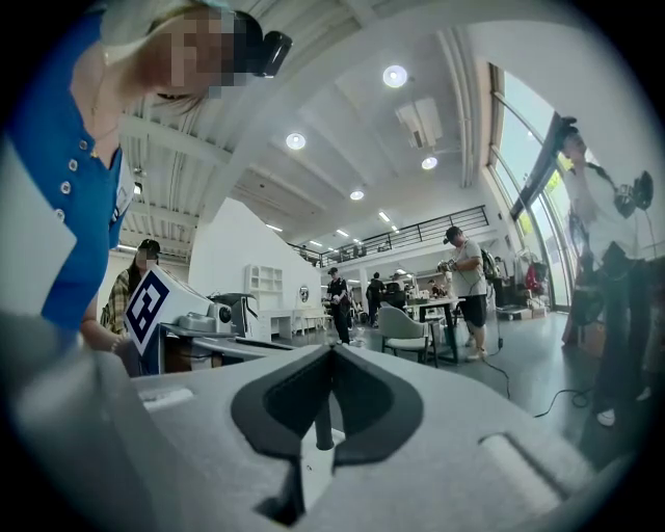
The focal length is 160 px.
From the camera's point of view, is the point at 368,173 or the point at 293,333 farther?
the point at 368,173

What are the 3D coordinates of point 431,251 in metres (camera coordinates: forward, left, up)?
(5.067, -3.446, 0.563)

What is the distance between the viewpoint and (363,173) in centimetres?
562.8

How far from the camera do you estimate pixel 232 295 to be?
2171mm

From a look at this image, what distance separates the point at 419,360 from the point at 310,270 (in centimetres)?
469.0

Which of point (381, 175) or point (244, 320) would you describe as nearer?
point (244, 320)

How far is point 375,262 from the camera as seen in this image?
6.223m

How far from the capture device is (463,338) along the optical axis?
6.872 feet

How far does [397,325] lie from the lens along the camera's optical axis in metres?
1.187

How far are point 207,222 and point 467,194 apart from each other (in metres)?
7.904

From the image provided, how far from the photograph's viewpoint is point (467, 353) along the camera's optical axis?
1.526m

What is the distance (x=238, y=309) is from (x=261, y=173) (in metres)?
4.972

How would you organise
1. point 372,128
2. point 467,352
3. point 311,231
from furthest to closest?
point 311,231, point 372,128, point 467,352

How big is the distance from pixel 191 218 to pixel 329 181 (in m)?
5.013

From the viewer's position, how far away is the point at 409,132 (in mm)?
3414

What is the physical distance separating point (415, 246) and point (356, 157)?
152.54 inches

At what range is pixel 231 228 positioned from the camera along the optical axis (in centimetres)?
329.4

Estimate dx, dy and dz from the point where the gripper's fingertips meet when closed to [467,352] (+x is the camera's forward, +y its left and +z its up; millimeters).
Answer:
(1443, -1747, -1070)

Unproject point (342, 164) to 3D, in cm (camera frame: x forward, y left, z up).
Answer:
(518.1, -26.6, 381.5)

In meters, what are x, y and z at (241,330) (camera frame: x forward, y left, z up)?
(2.121, 1.449, -0.980)

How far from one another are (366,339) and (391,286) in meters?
1.308

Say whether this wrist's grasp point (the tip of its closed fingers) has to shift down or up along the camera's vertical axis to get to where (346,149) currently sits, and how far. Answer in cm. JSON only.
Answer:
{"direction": "up", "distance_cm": 405.2}

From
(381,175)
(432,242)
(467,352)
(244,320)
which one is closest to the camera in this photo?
(467,352)

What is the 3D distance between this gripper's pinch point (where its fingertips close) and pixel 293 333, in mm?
4595

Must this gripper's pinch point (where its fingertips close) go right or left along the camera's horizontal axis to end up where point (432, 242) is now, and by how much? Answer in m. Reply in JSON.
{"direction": "right", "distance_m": 3.507}

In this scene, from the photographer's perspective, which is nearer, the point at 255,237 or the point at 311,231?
the point at 255,237

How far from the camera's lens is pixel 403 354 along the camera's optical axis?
1991 millimetres
